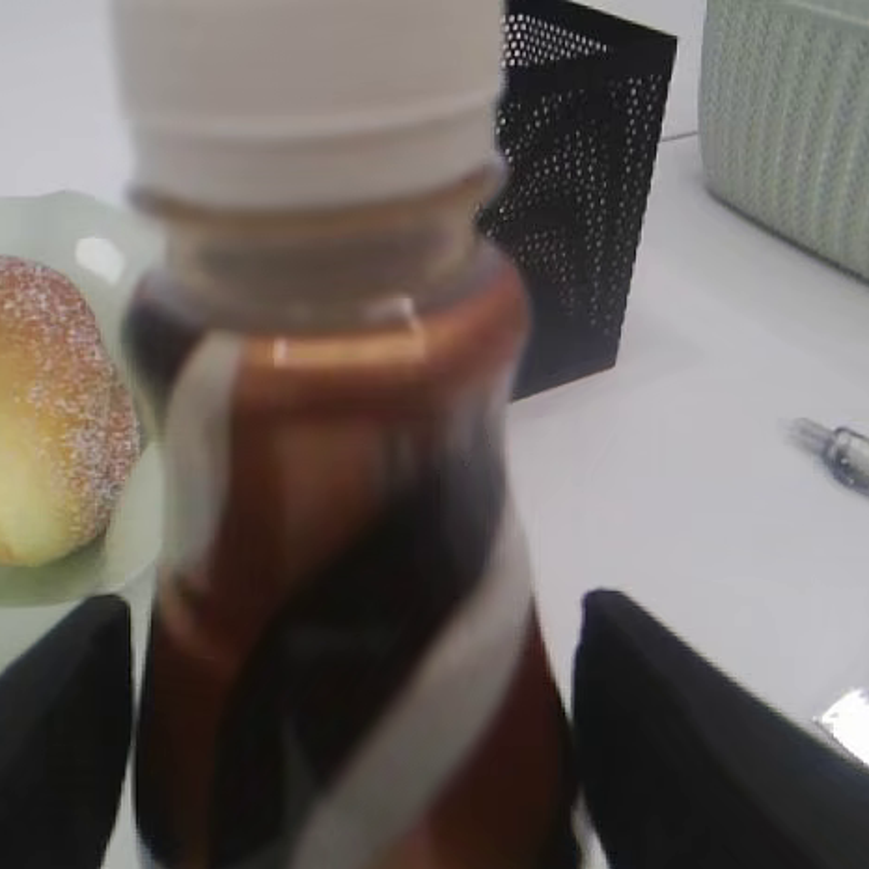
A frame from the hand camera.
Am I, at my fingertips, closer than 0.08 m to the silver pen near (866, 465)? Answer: no
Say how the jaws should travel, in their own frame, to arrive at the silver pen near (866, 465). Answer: 0.145 m right / 0.033 m down / 0.136 m forward
